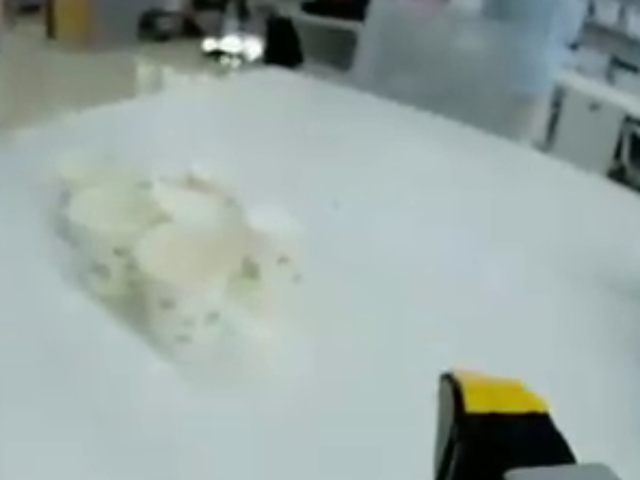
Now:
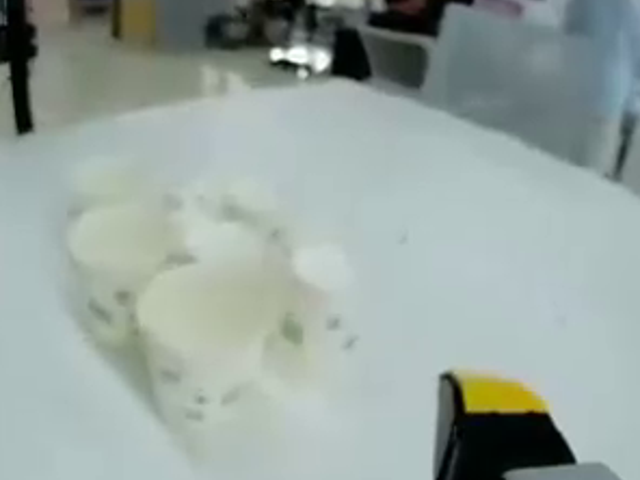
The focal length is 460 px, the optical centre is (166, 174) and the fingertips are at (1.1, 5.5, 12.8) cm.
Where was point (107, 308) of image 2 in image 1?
[106, 264]
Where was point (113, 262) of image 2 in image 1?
[107, 227]
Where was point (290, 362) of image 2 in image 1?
[249, 293]
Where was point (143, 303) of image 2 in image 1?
[140, 249]
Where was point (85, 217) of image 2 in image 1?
[75, 197]
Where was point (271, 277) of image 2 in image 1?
[230, 230]
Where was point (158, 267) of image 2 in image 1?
[144, 227]
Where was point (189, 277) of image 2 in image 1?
[170, 231]
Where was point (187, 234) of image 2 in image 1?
[160, 203]
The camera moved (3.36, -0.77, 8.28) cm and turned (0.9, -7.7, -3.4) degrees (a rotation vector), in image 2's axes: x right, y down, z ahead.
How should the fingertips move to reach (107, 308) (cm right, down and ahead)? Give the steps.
Match in image 1: (106, 264)
Lens distortion: small
With the camera's turn undone = (106, 264) rotated by (-0.9, 7.7, 3.4) degrees = (163, 269)
Disparity in x = 163 - 107 = 56 px
Pixels from centre = 163 - 166 = -3 px
Depth = (focal length * move right - pixels from centre * move ahead) / disparity = (460 * 3.36 - (-3) * 8.28) / 56 = (1545.6 - (-24.84)) / 56 = 1570.44 / 56 = 28.0 cm
Right of the camera: about -3.7 cm
Down from the camera: about 8.5 cm
From the fingertips = (right, down, depth) - fingertips = (-3.7, 8.5, 28.0) - (1.1, 5.5, 12.8) = (-4.8, 3.0, 15.2) cm
Is that point where the fingertips would close? no
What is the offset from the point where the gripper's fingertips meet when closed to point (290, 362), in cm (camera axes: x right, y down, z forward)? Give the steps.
Match in image 1: (249, 293)
Lens distortion: too large to triangulate
Estimated depth: about 26.9 cm
Right of the camera: about 7.9 cm
Down from the camera: about 12.0 cm
From the fingertips = (right, down, depth) - fingertips = (7.9, 12.0, 26.9) - (1.1, 5.5, 12.8) = (6.8, 6.5, 14.1) cm
Is that point where the fingertips would close? no
